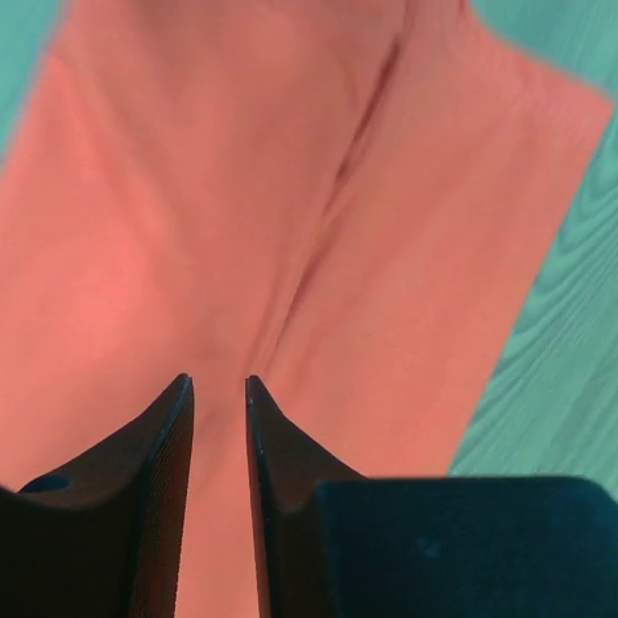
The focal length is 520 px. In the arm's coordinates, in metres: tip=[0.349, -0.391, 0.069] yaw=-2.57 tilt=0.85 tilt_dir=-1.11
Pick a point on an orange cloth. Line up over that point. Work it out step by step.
Orange cloth: at (311, 196)
Going straight down, the gripper lands at: (207, 358)
Gap right in the image: about 0.041 m
Gap up in the image: about 0.063 m
Image right, in the arm's axes = (cos(yaw), sin(yaw)) = (cos(-2.57), sin(-2.57)) = (-0.841, -0.541)
Image up, in the arm's axes = (-sin(yaw), cos(yaw)) = (0.541, -0.841)
Move = gap right * image right + gap up * image up = 0.041 * (-0.841, -0.541) + 0.063 * (0.541, -0.841) = (0.000, -0.075) m
Goal = tip + move = (0.349, -0.391) + (0.000, -0.075) = (0.349, -0.466) m
Distance to move = sqrt(0.000^2 + (-0.075)^2) = 0.075 m
Lined up to begin with (within 0.02 m)? 0.075 >= 0.02, so no
